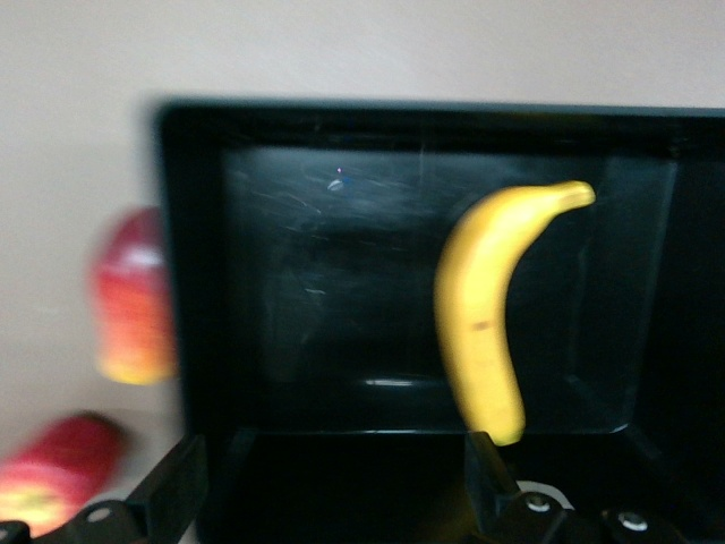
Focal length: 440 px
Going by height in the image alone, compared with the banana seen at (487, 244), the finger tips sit lower.
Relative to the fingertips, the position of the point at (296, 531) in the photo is lower.
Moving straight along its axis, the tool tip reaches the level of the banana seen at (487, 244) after 0.113 m.
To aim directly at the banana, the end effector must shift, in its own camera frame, up.
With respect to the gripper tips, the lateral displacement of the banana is 0.085 m right.
